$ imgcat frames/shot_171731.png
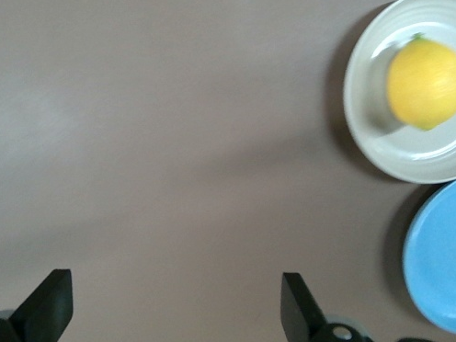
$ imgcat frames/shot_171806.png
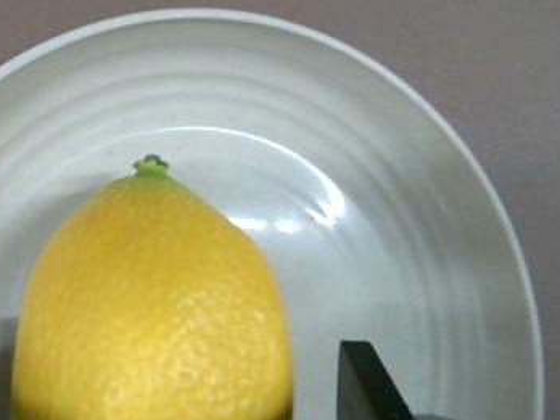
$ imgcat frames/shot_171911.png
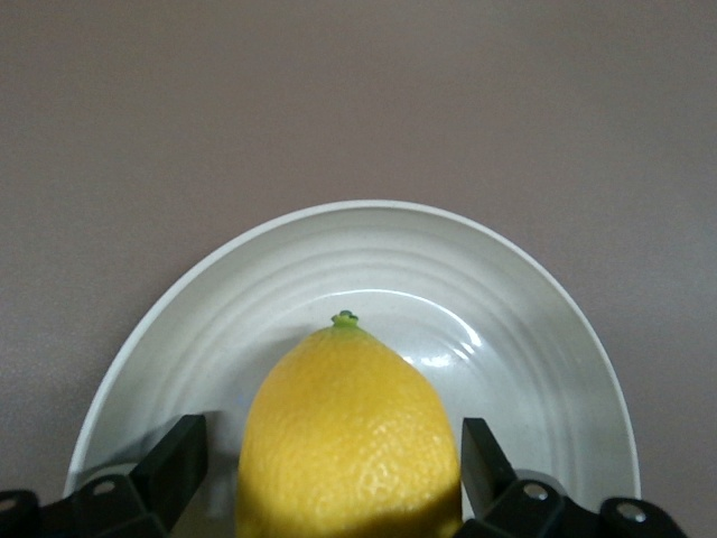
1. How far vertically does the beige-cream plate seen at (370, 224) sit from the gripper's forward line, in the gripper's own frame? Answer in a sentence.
The gripper's vertical error to the beige-cream plate seen at (370, 224), expressed in its own frame, is 3.2 in up.
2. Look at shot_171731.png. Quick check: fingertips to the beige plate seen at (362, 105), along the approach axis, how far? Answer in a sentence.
The along-axis distance from the fingertips to the beige plate seen at (362, 105) works out to 8.5 in.
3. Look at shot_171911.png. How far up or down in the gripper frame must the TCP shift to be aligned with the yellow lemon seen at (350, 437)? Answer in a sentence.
In the eye-in-hand camera, the up/down gap between the gripper's aim and the yellow lemon seen at (350, 437) is 1.1 in up.
